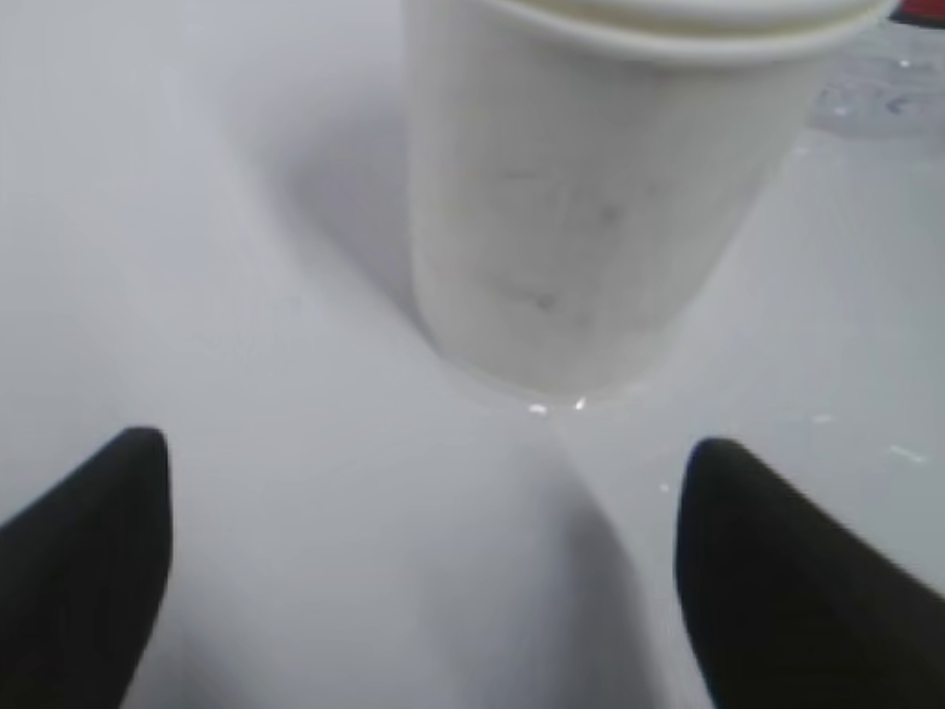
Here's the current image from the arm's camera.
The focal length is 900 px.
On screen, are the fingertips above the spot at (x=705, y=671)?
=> yes
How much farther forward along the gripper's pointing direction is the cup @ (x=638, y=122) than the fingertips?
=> 1.3 cm
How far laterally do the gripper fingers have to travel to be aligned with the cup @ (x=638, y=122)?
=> right: 2.6 cm
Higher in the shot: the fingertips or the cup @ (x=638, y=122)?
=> the cup @ (x=638, y=122)
